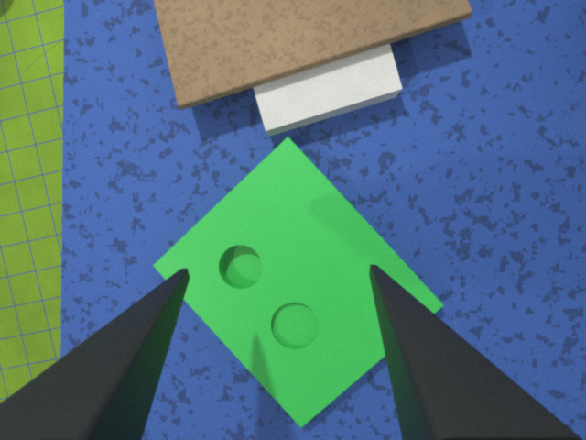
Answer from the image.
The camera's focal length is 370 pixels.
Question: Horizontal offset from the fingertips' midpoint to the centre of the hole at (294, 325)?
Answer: Approx. 4 cm

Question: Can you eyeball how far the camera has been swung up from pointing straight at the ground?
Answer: Approx. 5°

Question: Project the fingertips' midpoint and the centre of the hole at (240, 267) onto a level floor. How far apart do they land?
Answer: Approx. 3 cm

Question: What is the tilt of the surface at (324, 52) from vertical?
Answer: Approx. 80°

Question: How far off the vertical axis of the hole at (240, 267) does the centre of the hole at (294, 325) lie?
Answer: Approx. 4 cm

